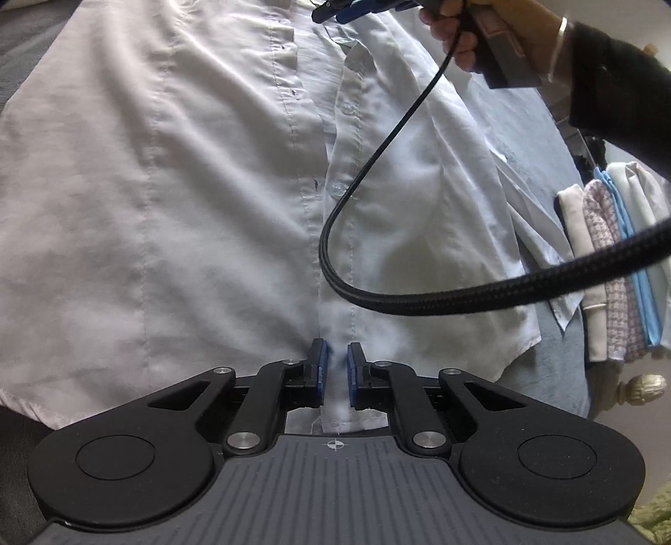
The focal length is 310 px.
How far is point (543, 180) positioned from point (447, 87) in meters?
0.24

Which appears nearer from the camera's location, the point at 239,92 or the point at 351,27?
the point at 239,92

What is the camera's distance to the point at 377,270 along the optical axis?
18.5 cm

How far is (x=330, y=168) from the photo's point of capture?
19.0 cm

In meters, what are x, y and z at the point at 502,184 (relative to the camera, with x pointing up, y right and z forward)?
(0.099, 0.176, 0.286)

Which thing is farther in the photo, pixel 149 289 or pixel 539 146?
pixel 539 146

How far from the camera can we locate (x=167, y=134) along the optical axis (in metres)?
0.14

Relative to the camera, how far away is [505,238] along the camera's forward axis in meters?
0.26

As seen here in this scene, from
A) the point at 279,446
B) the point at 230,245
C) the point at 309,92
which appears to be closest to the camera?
the point at 279,446

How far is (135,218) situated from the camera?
12.6 centimetres

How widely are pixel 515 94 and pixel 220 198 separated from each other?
2.210 ft

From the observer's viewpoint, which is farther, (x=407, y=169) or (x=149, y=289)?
(x=407, y=169)

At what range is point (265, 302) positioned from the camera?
0.15 meters

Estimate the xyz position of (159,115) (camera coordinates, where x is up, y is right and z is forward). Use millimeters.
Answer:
(94, -100, 143)

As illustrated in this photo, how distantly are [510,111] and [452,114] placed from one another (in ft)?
0.92

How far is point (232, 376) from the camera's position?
3.51 inches

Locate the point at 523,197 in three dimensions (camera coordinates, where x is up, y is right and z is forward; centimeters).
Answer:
(9.0, 20.6, 29.1)

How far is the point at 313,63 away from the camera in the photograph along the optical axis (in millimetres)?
218

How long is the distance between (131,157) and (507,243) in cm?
30.1

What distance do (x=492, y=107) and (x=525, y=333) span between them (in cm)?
35.8

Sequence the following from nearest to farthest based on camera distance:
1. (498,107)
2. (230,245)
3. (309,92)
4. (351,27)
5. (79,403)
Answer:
(79,403) → (230,245) → (309,92) → (351,27) → (498,107)

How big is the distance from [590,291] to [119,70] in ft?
1.85

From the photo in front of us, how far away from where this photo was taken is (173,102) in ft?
0.49
